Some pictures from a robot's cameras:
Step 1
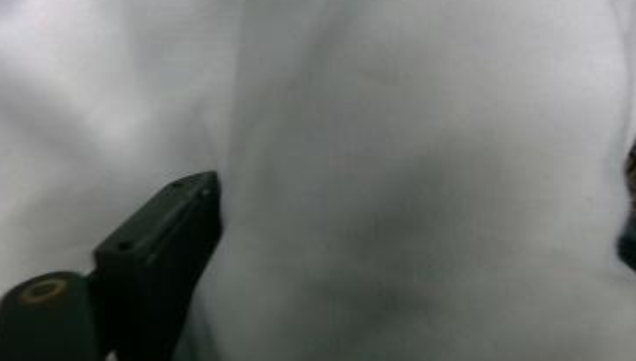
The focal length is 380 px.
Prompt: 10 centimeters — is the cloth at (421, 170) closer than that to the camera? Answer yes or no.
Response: yes

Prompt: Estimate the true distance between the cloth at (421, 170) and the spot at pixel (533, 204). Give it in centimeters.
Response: 1.8

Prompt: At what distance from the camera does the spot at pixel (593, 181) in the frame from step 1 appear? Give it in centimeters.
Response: 5.8

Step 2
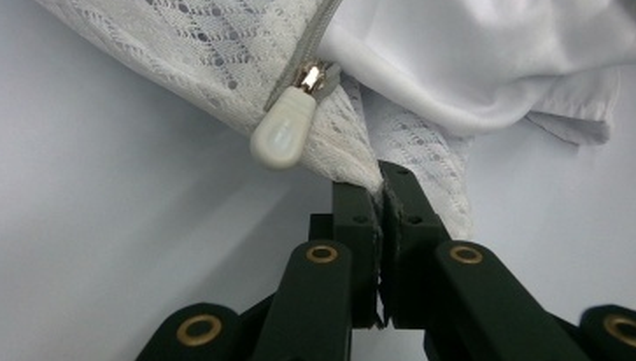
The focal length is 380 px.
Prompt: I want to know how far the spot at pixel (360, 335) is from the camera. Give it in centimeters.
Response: 10.5

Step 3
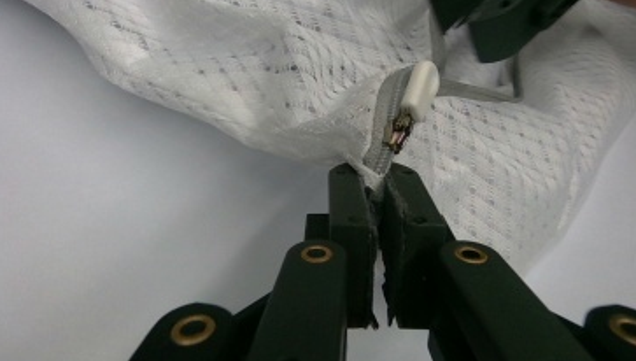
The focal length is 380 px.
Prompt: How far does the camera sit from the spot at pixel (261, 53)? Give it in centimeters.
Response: 13.2

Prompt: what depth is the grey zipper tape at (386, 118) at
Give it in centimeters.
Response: 9.8

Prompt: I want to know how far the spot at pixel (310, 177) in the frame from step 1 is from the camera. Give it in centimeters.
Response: 6.8

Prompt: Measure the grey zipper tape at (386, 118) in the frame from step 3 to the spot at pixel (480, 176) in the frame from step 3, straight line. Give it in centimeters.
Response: 6.8

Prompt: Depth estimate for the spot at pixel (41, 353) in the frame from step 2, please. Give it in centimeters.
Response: 9.3

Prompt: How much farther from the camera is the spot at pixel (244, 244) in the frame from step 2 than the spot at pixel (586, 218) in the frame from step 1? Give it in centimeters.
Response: 5.2

